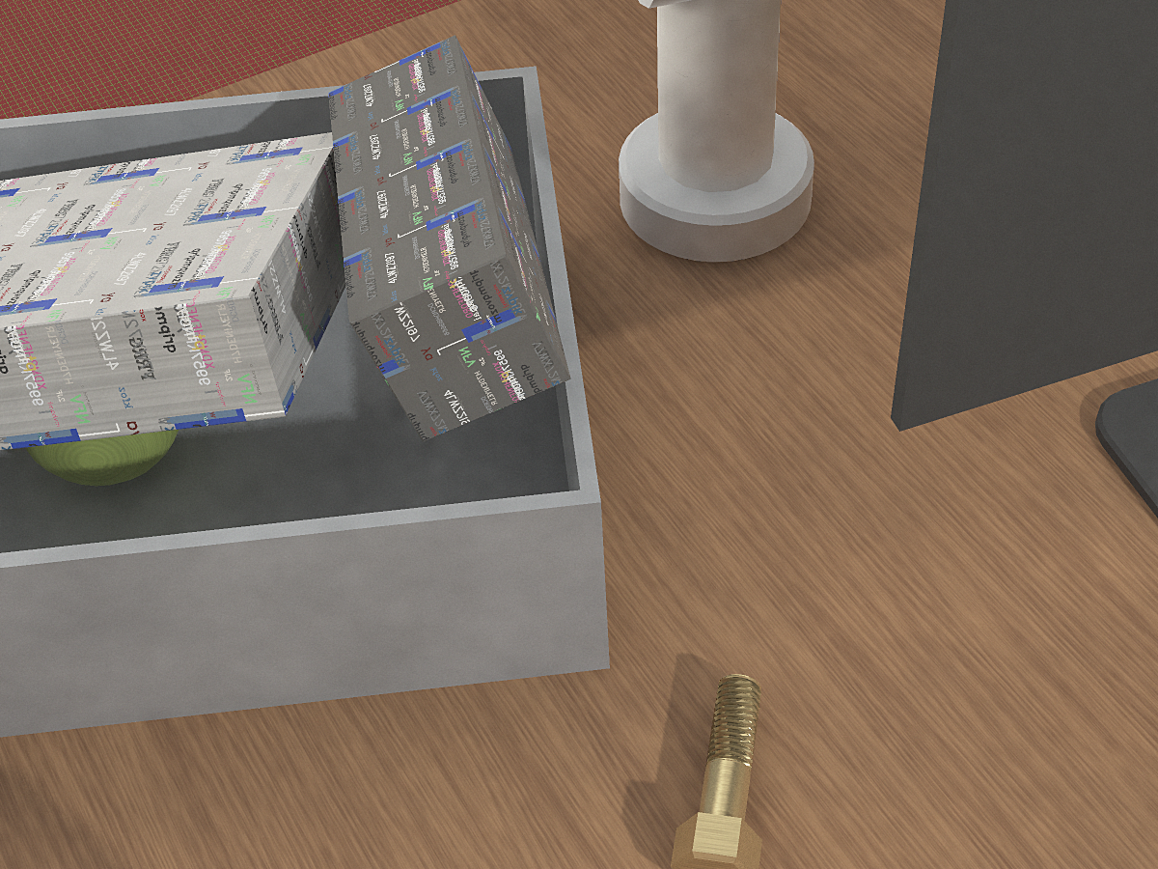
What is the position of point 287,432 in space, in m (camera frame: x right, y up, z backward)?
(-0.152, 0.001, -0.913)

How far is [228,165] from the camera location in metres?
0.852

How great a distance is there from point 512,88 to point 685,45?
93 millimetres

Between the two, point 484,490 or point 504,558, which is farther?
point 484,490

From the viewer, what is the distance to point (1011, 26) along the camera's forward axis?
56.9 cm

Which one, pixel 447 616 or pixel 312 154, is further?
pixel 312 154

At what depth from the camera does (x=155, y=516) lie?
87.8 centimetres

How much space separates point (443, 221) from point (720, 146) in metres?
0.263

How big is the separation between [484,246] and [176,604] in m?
0.201

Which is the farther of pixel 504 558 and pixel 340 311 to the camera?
pixel 340 311

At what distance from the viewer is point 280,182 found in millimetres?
816

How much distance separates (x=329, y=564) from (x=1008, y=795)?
30.8 cm

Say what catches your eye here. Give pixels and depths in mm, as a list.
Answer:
- bolt [725, 786]: 737 mm

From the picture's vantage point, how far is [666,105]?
95.2 cm

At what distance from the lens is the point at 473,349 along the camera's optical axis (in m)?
0.724

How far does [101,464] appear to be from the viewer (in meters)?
0.852

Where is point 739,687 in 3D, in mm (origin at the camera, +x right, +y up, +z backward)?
(71, -111, -769)

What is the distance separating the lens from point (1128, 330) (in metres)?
0.710
